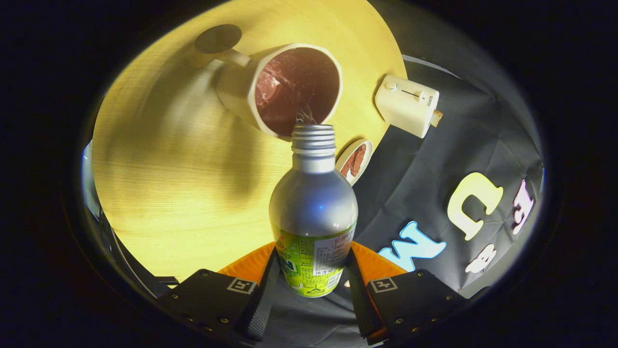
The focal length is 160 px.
Taking the spot at pixel (213, 183) as the reference, the toaster at pixel (406, 105) is farther away by 0.075m.
The photo places the small dish at pixel (355, 161) at a depth of 0.480m.
In camera coordinates, the bottle at pixel (313, 212) has a depth of 0.085m.
Taking depth into account, the spot at pixel (213, 183) and the small dish at pixel (355, 161) are 0.400m apart.
The camera depth at the spot at pixel (386, 224) is 0.661m.
Measured in 3D, the distance from the spot at pixel (423, 256) to the toaster at pixel (406, 105) is 0.764m.
The camera depth at the spot at pixel (346, 191) is 0.096m.
